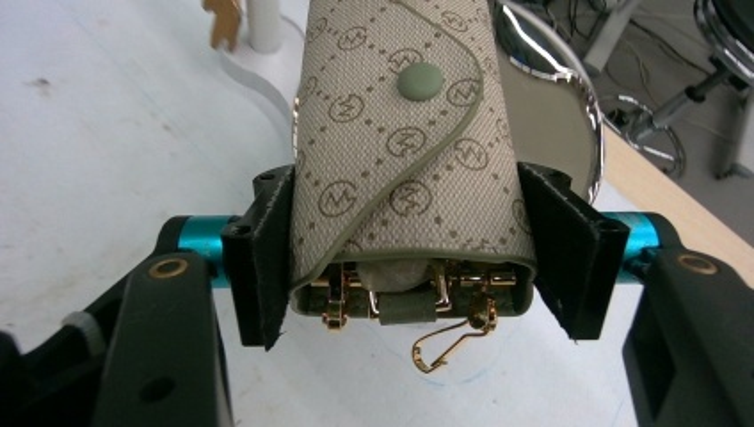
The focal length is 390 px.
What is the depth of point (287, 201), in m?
0.097
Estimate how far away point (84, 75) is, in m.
0.232
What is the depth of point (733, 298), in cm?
6.3
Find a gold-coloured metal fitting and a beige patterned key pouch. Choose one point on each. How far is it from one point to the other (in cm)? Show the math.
Gold-coloured metal fitting: at (482, 314), depth ≈ 9.2 cm
Beige patterned key pouch: at (409, 203), depth ≈ 8.9 cm
Gap across the image ≈ 3.2 cm
Depth gap = 9.2 - 8.9 = 0.3 cm
Distance = √(gap across the image² + depth gap²) = √(3.2² + 0.3²) = 3.2 cm
